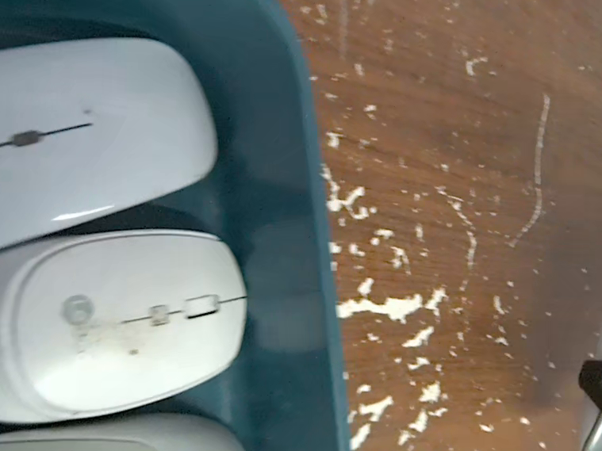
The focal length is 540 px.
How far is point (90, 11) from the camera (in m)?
0.196
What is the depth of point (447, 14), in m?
0.339
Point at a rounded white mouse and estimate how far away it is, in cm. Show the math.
Pixel: (88, 326)
Edges: (86, 236), (106, 413)
Size in the image = sqrt((106 - 86)^2 + (413 - 236)^2) = 178 px
Real size: about 5.5 cm
Distance from the camera = focal length * real size / size in the image = 540 * 5.5 / 178 = 16.7 cm
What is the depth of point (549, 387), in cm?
38.1
